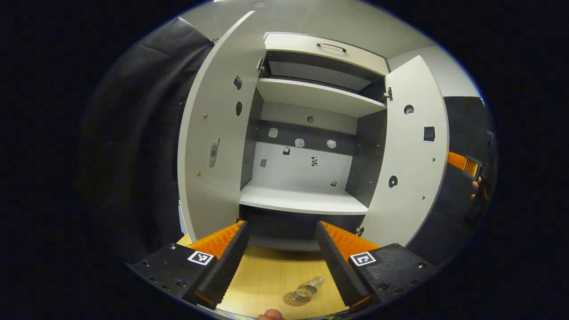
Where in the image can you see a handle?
(331, 46)

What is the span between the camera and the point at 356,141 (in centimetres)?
63.0

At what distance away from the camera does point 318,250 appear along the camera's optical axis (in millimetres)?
400

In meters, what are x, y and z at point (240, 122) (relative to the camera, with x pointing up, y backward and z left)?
(0.112, -0.324, 0.108)

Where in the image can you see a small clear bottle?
(308, 290)

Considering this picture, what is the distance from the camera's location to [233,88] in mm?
236

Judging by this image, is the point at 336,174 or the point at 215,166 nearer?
the point at 215,166

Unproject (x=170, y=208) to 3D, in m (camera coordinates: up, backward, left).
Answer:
(-0.278, -0.533, 0.607)

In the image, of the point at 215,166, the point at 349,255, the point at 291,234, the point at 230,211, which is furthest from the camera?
the point at 291,234

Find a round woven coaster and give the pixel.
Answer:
(294, 299)

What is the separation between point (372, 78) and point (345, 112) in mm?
242

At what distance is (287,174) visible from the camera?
0.672m

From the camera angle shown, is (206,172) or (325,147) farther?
(325,147)

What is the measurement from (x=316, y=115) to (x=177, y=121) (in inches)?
26.82

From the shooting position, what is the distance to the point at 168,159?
513 millimetres

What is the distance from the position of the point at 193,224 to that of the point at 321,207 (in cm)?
35.7

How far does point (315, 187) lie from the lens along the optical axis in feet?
2.193

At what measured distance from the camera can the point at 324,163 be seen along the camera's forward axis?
2.160 feet

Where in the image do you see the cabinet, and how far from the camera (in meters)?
(306,199), 0.473 meters

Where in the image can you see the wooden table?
(267, 275)

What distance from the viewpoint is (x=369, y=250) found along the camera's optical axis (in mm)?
71

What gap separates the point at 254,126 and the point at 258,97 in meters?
0.137
